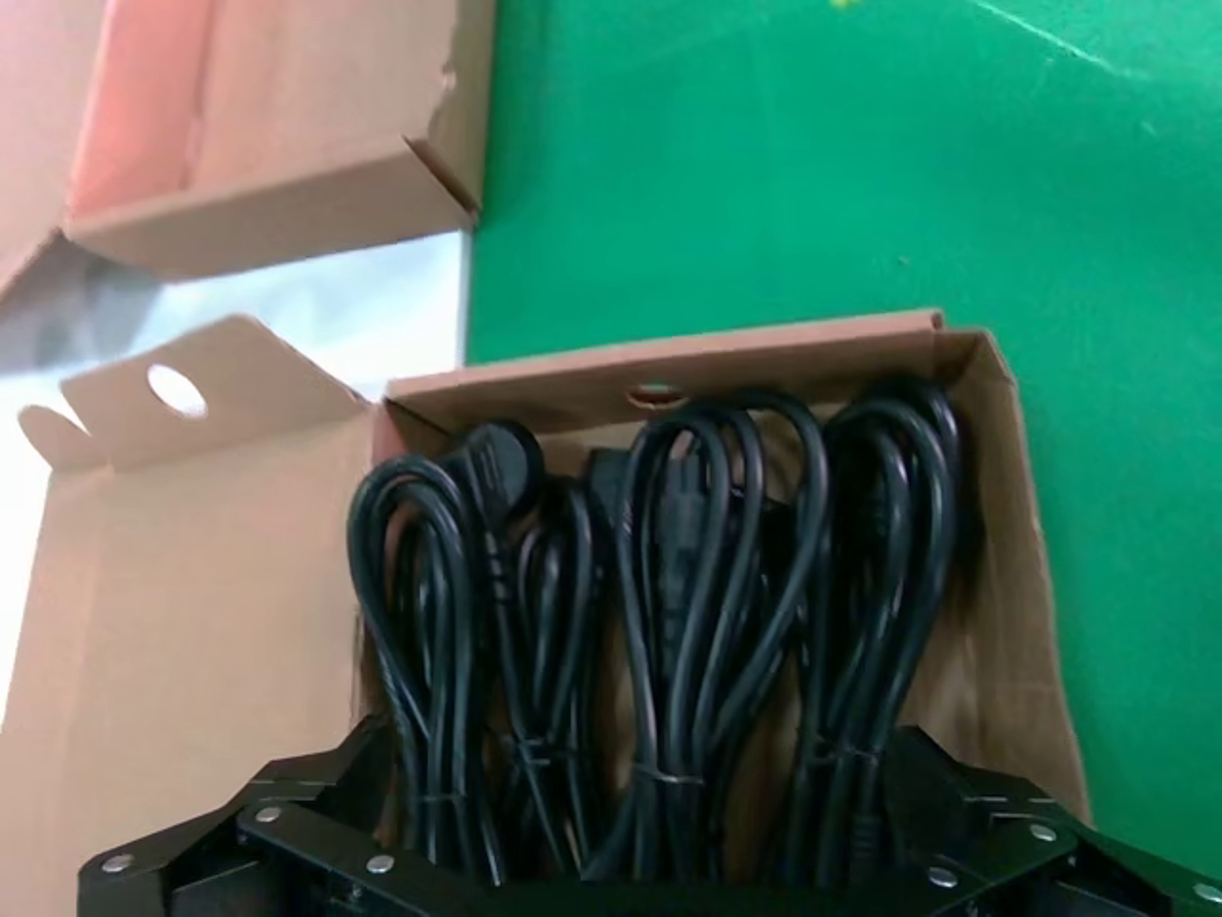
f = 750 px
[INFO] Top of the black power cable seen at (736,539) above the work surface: 6 centimetres
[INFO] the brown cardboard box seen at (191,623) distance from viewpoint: 27 centimetres
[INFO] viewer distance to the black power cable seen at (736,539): 20 centimetres
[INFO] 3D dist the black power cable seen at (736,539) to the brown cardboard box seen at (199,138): 33 centimetres
